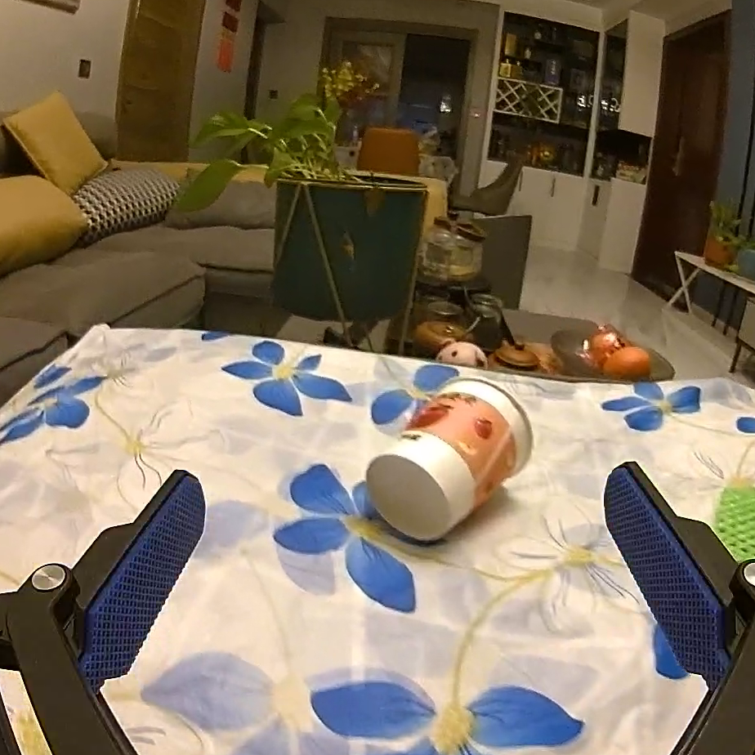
How far away does the floral cloth sit from the point where this was shot? Tell me briefly. -> Maybe 0.163 m.
narrower than 0.03 m, the paper cup? -> no
Guess the length of the paper cup. Answer in a sentence. -> That's around 0.100 m.
Tell me how far into the scene the paper cup sits, measured from the camera. Tell me briefly. -> About 0.255 m.
